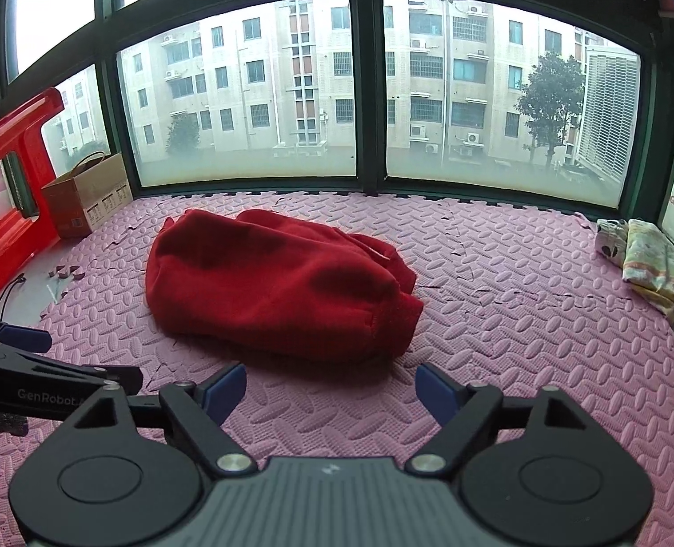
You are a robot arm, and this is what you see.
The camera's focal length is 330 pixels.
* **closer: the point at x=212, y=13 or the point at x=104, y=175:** the point at x=212, y=13
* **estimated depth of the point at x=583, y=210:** 21.7 inches
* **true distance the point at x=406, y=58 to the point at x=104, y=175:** 26.9 inches
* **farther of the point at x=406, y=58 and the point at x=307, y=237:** the point at x=406, y=58
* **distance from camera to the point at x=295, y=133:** 24.7 inches
